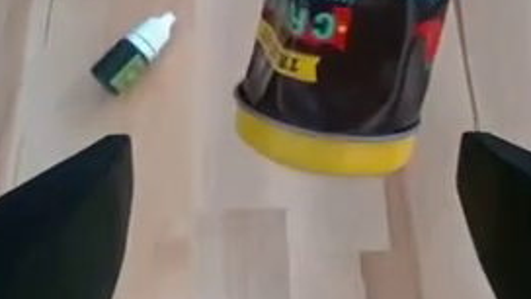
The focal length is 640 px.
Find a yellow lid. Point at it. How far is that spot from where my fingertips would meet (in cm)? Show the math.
Where the fingertips would meet: pixel (312, 169), depth ≈ 10.9 cm
Yellow lid: pixel (307, 151), depth ≈ 15.2 cm
Ahead = object depth - fingertip depth = 15.2 - 10.9 = 4.3 cm
Right of the fingertips ≈ 0.3 cm
Down from the fingertips ≈ 0.3 cm
Total distance = √(ahead² + right² + down²) = √(4.3² + 0.3² + 0.3²) = 4.3 cm
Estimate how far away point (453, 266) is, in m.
0.27
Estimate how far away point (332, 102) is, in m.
0.15
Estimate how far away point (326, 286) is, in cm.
26.8
